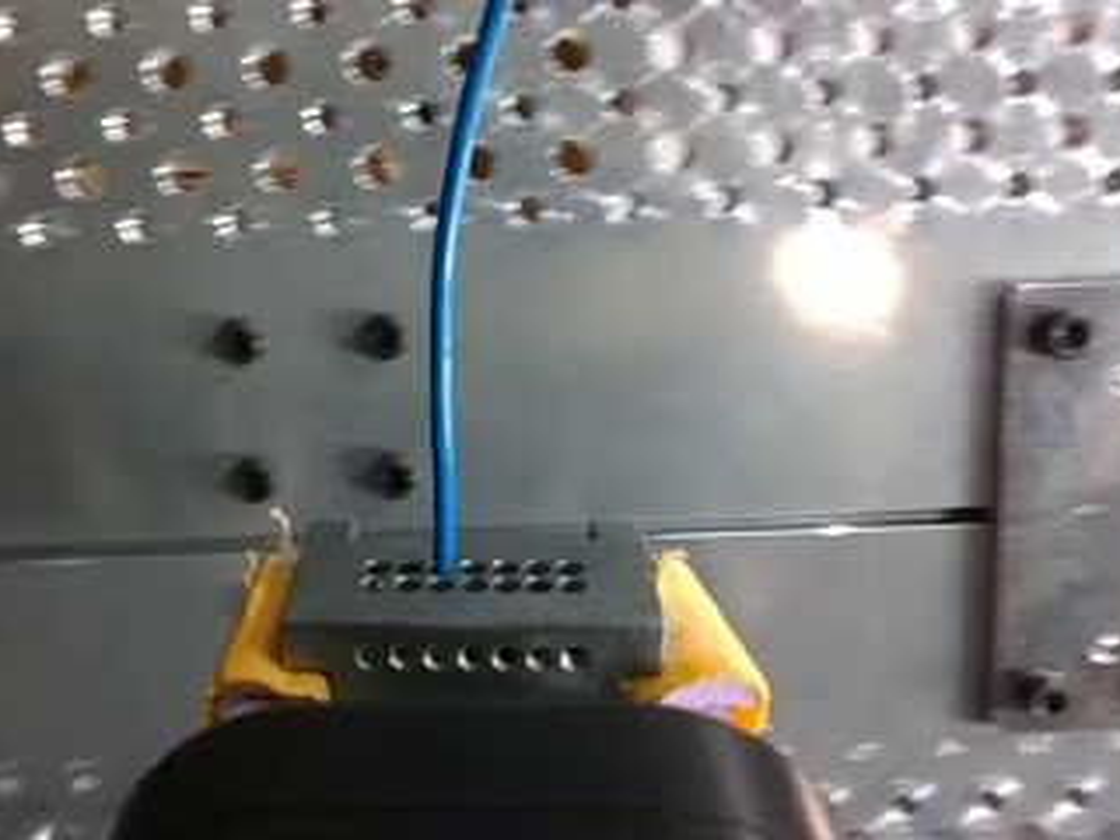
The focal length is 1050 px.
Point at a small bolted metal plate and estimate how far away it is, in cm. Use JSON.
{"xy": [1097, 337], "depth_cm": 21.8}
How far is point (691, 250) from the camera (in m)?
0.22
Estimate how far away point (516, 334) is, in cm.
22.2
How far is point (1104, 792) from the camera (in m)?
0.24
